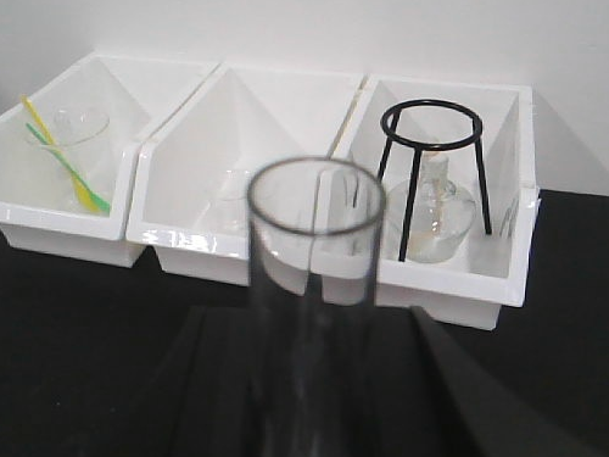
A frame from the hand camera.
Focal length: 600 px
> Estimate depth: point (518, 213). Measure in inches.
It's roughly 17 in from the lens.
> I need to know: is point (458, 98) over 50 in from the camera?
Nope.
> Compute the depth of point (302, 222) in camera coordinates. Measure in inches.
It's 4 in away.
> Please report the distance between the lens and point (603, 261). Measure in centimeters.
It's roughly 54 cm from the lens.
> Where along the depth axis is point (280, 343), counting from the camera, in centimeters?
Around 9 cm.
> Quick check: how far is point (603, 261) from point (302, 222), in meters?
About 0.52 m apart.
